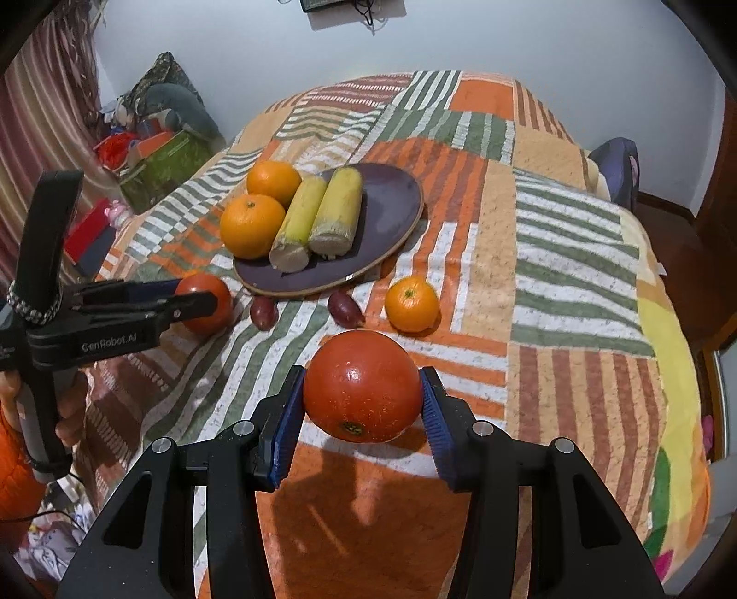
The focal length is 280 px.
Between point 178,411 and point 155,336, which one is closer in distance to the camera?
point 155,336

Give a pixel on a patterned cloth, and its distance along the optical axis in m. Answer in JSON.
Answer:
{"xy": [576, 258], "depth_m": 0.172}

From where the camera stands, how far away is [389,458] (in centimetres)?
12.6

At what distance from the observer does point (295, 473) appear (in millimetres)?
130

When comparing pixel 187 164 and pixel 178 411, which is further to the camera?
pixel 187 164

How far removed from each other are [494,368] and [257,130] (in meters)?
0.592

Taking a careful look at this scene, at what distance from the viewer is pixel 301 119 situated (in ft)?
1.437

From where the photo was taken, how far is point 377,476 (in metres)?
0.122

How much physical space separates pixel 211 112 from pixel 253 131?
3.922ft

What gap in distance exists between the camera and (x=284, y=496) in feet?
0.397

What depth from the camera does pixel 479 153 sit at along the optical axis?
12.79 inches

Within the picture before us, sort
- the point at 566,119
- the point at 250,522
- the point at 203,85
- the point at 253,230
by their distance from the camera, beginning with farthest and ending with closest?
the point at 203,85 > the point at 566,119 > the point at 253,230 > the point at 250,522

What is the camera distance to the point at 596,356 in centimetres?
13.7

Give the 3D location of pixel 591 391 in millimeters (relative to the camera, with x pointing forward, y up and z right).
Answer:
(124, -52, 139)

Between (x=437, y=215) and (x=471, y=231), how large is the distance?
38 millimetres

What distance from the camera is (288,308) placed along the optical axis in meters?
0.211

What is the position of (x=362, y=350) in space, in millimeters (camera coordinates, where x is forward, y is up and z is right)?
(102, -16, 1)

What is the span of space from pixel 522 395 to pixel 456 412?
7.4cm
